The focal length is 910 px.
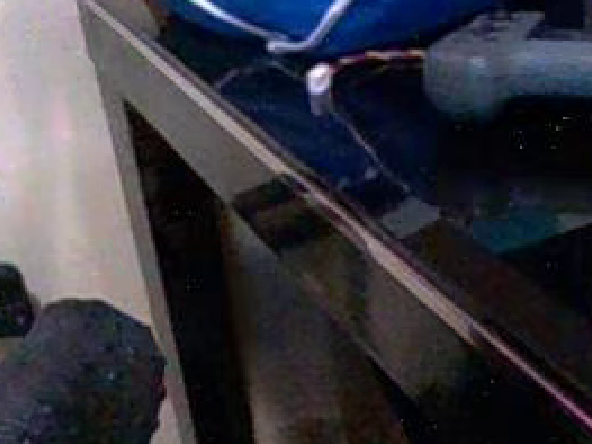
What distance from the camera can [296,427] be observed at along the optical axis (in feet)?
3.121

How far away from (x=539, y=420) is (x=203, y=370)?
65.0 centimetres

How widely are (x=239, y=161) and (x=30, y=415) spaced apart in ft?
1.237

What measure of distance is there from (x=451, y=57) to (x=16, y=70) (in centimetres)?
53.8

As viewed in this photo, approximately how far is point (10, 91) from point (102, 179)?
11.1 centimetres

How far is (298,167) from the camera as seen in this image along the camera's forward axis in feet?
1.264

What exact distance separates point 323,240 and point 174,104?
0.643 feet

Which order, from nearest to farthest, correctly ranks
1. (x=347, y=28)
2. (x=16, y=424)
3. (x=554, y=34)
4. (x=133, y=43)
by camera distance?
(x=16, y=424) < (x=554, y=34) < (x=347, y=28) < (x=133, y=43)

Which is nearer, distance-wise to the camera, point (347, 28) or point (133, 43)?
point (347, 28)

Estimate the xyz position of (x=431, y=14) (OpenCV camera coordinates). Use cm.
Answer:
(7.1, -10.8, 47.2)

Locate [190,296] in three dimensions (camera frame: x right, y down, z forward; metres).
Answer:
(-0.095, 0.068, 0.844)

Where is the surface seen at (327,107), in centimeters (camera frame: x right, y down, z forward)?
(1.6, -5.3, 42.9)

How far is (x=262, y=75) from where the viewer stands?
0.474 m

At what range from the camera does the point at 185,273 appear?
2.729ft

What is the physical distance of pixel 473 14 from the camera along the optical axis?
49.5 centimetres

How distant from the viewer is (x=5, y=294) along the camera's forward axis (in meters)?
0.815

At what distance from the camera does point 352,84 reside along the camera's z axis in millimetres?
448

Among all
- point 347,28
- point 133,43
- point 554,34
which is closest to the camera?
point 554,34

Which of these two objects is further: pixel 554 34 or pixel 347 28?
pixel 347 28

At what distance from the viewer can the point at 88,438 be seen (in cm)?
8.4

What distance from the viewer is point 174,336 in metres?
0.852

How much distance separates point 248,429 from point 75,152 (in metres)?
0.321
